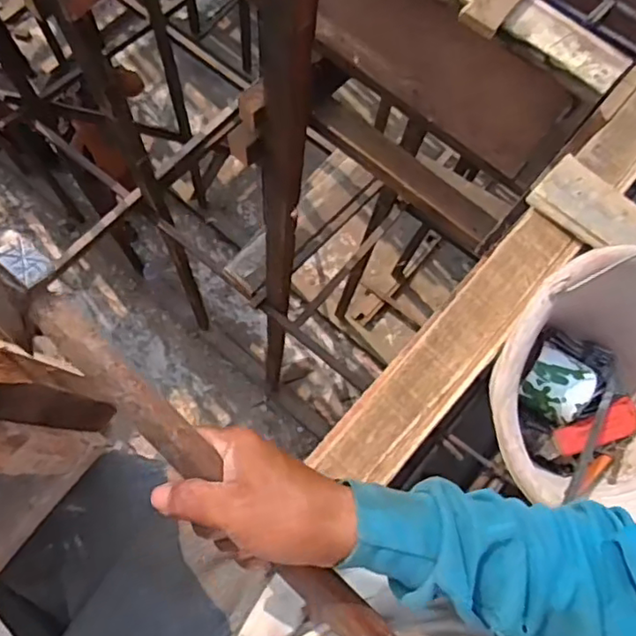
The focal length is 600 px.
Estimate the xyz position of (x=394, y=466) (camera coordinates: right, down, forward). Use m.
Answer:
(0.080, 0.155, 0.641)

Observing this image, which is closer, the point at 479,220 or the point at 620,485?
the point at 620,485

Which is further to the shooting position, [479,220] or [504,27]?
[479,220]

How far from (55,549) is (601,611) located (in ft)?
1.368

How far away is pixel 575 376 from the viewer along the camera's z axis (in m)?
0.627

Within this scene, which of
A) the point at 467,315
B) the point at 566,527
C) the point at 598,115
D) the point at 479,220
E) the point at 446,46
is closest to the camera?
the point at 566,527

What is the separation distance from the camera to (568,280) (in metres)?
0.545

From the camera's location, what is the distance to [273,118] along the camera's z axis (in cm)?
107.7

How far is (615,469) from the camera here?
63.0 centimetres

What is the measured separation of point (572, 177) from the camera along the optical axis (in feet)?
2.390

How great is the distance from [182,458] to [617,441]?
1.685 feet

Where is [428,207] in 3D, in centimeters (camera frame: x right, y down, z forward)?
(21.8, -22.0, 117.9)

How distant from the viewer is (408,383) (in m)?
0.664

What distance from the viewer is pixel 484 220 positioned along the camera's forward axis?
1.170 m

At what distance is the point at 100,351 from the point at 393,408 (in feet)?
1.259

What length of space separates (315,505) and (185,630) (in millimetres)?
228

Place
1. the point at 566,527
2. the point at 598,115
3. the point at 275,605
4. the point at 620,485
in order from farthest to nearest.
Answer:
the point at 598,115
the point at 620,485
the point at 275,605
the point at 566,527

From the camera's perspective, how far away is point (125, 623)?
19.71 inches

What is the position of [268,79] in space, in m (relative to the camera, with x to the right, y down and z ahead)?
(-0.084, -0.407, 0.994)

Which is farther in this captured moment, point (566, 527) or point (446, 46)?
point (446, 46)

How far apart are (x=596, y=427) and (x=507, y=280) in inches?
7.30

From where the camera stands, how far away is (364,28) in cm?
105.5

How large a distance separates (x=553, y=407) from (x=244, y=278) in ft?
5.449
